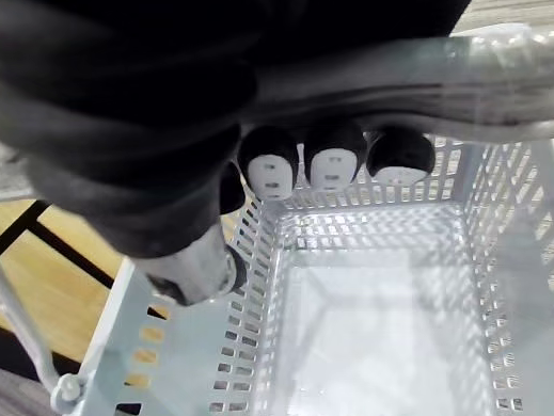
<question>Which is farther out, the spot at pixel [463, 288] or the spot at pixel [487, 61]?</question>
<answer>the spot at pixel [463, 288]</answer>
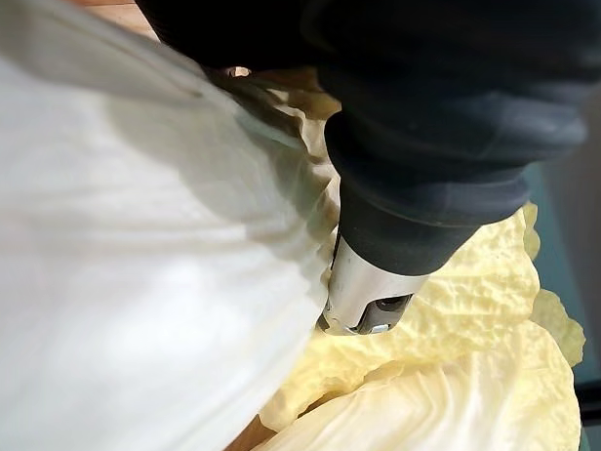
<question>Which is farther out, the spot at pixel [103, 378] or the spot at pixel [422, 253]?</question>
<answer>the spot at pixel [103, 378]</answer>
